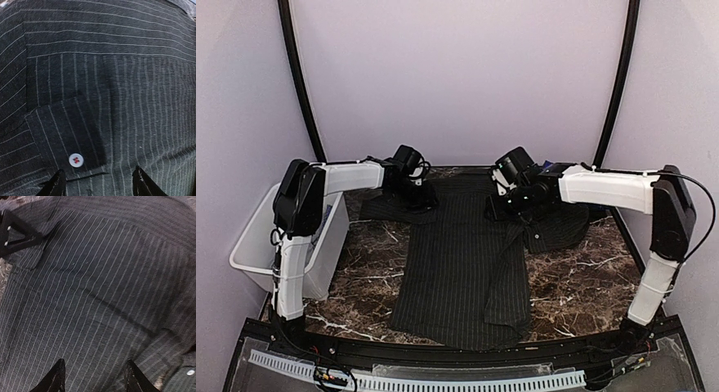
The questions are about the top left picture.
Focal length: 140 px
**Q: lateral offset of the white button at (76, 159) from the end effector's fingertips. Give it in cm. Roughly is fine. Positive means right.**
-2

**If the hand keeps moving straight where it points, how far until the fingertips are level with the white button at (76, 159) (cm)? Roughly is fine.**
3

